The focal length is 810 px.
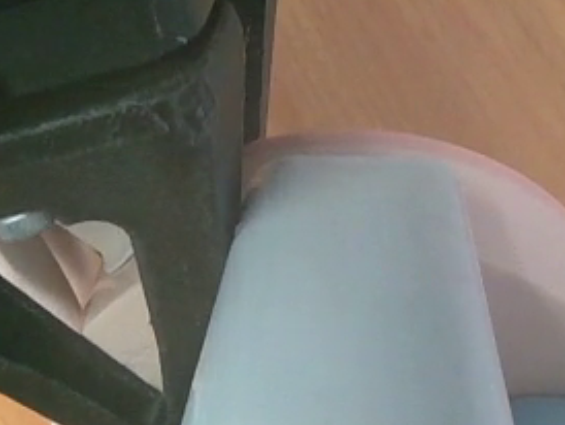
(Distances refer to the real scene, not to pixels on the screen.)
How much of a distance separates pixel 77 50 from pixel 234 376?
0.033 m

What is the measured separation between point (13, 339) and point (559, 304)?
76mm

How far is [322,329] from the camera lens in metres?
0.082

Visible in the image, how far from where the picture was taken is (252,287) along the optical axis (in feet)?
0.293

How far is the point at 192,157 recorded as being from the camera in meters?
0.078

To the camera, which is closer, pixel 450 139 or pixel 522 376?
pixel 522 376

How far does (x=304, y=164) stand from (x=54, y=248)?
0.136ft

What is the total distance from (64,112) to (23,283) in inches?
2.08

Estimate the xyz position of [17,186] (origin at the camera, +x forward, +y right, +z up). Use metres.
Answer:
(0.079, -0.025, 0.002)

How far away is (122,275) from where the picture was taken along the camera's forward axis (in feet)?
0.407

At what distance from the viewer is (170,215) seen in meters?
0.085

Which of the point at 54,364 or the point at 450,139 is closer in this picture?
the point at 54,364

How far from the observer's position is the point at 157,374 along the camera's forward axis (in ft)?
0.404

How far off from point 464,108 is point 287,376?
0.274 meters

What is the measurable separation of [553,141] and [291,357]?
29.0 centimetres

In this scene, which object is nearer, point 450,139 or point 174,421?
point 174,421

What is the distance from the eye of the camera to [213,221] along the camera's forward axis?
0.088m

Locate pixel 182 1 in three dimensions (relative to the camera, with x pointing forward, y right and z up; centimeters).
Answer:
(6.9, -0.8, 1.8)

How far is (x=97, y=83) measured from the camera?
73mm

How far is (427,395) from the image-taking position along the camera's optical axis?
74 millimetres

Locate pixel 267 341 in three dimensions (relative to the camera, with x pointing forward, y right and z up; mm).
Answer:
(81, -1, -13)
